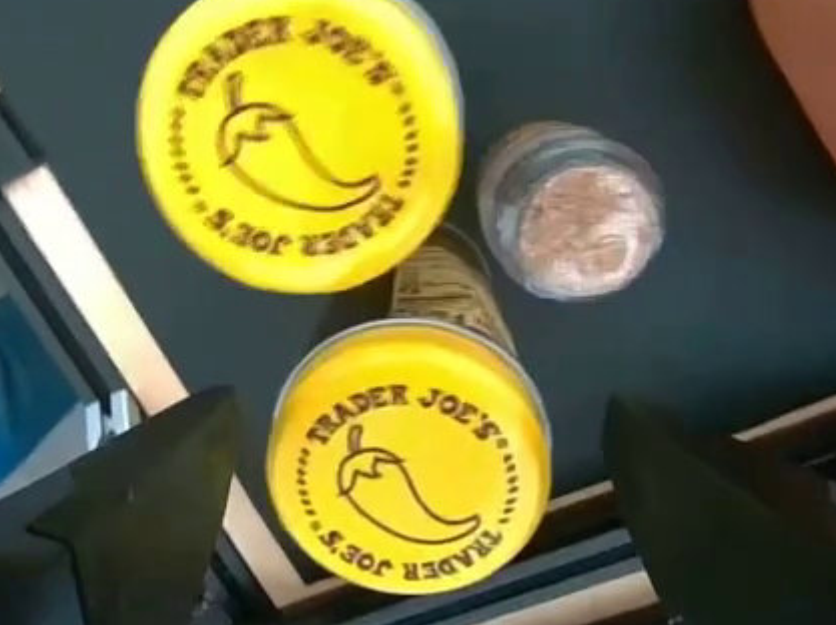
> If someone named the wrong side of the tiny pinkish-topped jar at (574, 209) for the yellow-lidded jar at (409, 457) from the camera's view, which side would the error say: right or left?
right
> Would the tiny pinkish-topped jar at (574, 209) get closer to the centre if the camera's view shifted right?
yes
